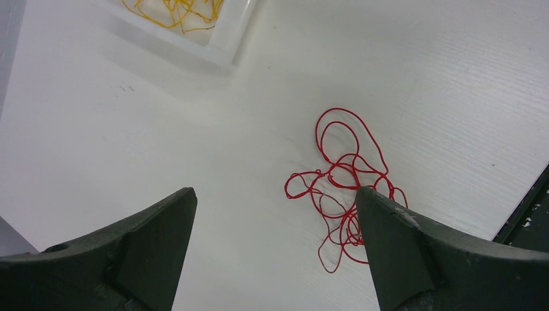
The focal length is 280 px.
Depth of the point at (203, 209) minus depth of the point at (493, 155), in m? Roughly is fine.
Approx. 0.11 m

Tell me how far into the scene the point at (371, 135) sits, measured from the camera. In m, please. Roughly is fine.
Approx. 0.27 m

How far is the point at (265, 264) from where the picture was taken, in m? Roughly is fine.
Approx. 0.33 m

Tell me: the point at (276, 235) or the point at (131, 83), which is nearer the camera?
The point at (276, 235)

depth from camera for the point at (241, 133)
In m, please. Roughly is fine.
Approx. 0.33 m

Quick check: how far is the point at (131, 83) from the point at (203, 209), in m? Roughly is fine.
Approx. 0.20 m

